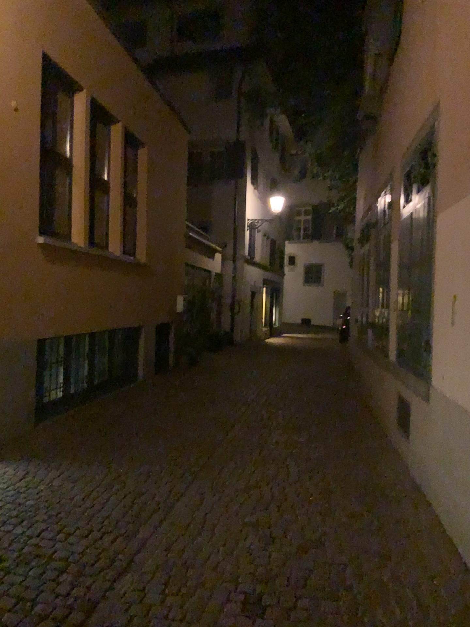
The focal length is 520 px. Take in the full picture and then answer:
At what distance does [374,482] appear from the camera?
4297mm

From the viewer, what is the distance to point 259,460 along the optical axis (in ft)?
16.1

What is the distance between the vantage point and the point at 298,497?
4023mm

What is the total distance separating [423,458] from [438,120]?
2.59 meters

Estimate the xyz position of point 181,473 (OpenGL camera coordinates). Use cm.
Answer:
(-46, -145, -457)

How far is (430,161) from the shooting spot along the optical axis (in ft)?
13.5

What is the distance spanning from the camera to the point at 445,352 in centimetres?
370

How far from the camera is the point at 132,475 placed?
4445mm

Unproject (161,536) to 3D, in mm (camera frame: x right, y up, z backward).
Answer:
(-468, -1482, -3367)

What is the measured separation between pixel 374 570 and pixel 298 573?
1.42 ft

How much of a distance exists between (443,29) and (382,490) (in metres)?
3.50

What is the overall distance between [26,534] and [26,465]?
4.00 ft

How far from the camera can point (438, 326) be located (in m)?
3.91

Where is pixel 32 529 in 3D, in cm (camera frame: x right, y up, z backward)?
(-131, -144, -337)

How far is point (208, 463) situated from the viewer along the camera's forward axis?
4844 mm

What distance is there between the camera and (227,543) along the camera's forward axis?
3275mm

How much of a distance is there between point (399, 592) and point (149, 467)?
2.51 meters
